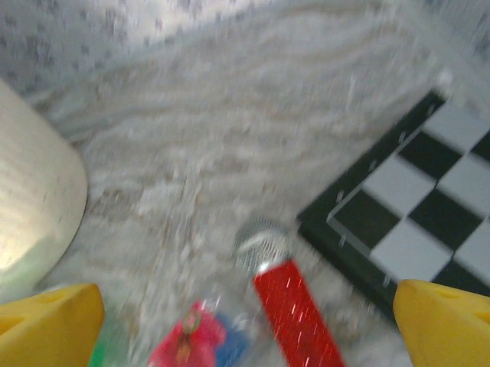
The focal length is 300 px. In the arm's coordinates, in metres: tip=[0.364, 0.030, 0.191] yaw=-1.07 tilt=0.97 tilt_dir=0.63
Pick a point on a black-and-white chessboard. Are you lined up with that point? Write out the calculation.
Black-and-white chessboard: at (403, 215)
Spot straight below the gripper: (286, 326)
Gap right in the image ≈ 0.096 m
Gap up in the image ≈ 0.074 m
Image right, in the arm's axes = (cos(yaw), sin(yaw)) = (cos(-1.07), sin(-1.07)) = (0.480, -0.877)
Image up, in the arm's axes = (-sin(yaw), cos(yaw)) = (0.877, 0.480)
Move = gap right · image right + gap up · image up = 0.096 · (0.480, -0.877) + 0.074 · (0.877, 0.480) = (0.111, -0.049) m
New position = tip + move = (0.364, 0.030) + (0.111, -0.049) = (0.475, -0.019) m
Distance to move = √(0.111² + (-0.049)²) = 0.121 m
Lined up (within 0.02 m)? 0.121 ≥ 0.02, so no
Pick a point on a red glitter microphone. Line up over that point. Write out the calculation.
Red glitter microphone: at (262, 242)
Spot straight below the gripper: (286, 326)
Gap right in the image ≈ -0.012 m
Gap up in the image ≈ 0.058 m
Image right, in the arm's axes = (cos(yaw), sin(yaw)) = (cos(-1.07), sin(-1.07)) = (0.480, -0.877)
Image up, in the arm's axes = (-sin(yaw), cos(yaw)) = (0.877, 0.480)
Move = gap right · image right + gap up · image up = -0.012 · (0.480, -0.877) + 0.058 · (0.877, 0.480) = (0.045, 0.038) m
New position = tip + move = (0.364, 0.030) + (0.045, 0.038) = (0.409, 0.068) m
Distance to move = √(0.045² + 0.038²) = 0.059 m
Lined up before moving (within 0.02 m)? 0.059 ≥ 0.02, so no
